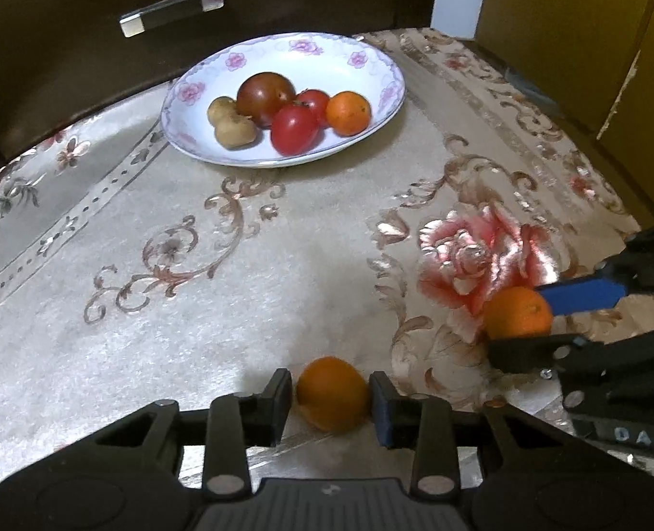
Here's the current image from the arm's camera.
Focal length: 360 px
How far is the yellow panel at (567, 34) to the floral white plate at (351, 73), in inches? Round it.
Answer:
25 in
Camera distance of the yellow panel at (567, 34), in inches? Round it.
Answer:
20 in
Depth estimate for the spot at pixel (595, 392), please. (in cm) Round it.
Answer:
9 cm
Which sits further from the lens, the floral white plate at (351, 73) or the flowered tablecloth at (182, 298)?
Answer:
the floral white plate
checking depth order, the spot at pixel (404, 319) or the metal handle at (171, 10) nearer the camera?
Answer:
the spot at pixel (404, 319)
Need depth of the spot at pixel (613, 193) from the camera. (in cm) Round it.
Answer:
22 cm
